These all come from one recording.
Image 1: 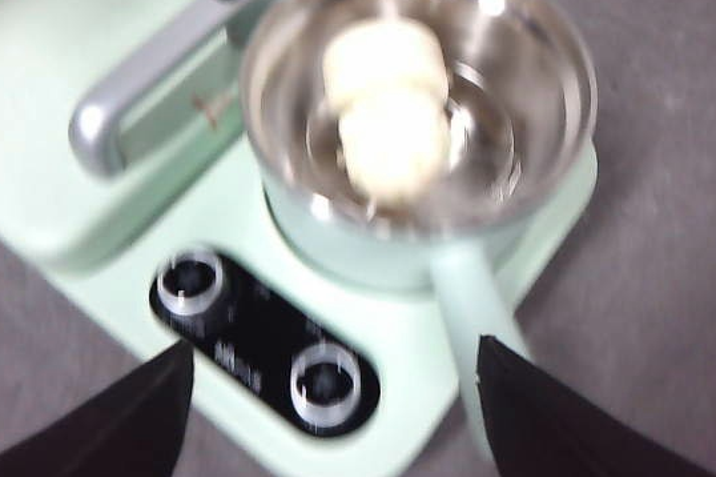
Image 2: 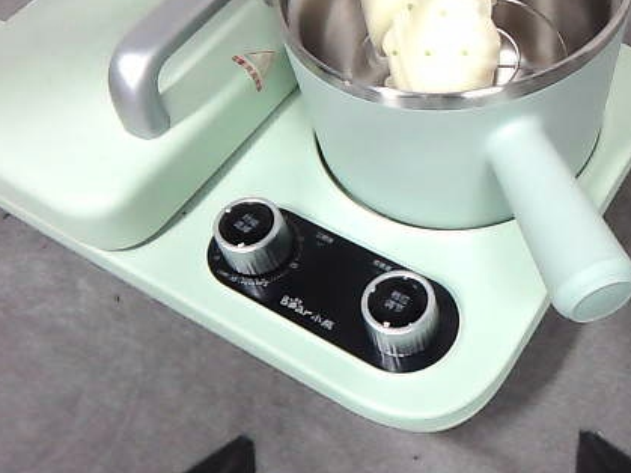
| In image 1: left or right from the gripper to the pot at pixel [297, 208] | Left. |
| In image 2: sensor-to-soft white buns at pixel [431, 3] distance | 30.4 cm. |
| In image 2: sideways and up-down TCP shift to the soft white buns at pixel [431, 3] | 0.8 cm right / 8.3 cm up. |
